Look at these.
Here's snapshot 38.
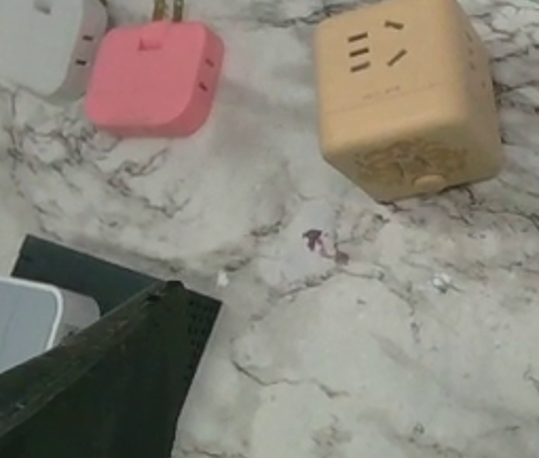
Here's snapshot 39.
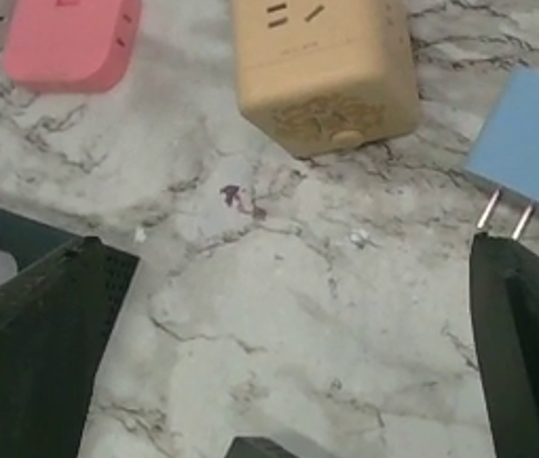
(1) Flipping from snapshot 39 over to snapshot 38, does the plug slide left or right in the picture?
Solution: right
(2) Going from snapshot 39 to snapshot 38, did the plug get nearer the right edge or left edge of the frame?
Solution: right edge
